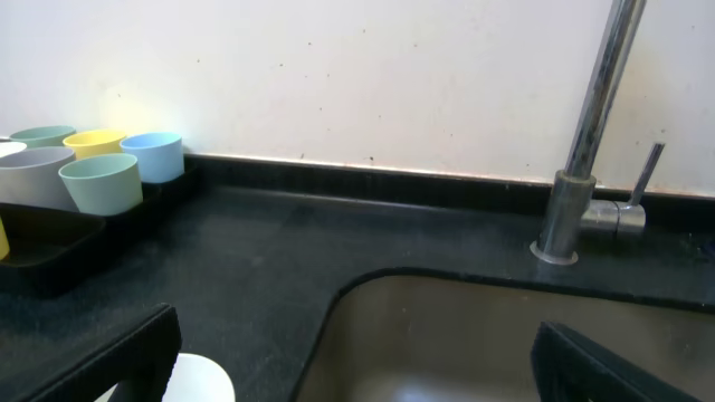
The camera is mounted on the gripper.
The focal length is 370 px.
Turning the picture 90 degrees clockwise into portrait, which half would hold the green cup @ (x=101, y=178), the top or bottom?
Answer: Top.
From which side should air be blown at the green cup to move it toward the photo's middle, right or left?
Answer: Left.
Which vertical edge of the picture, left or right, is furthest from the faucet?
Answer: Left.
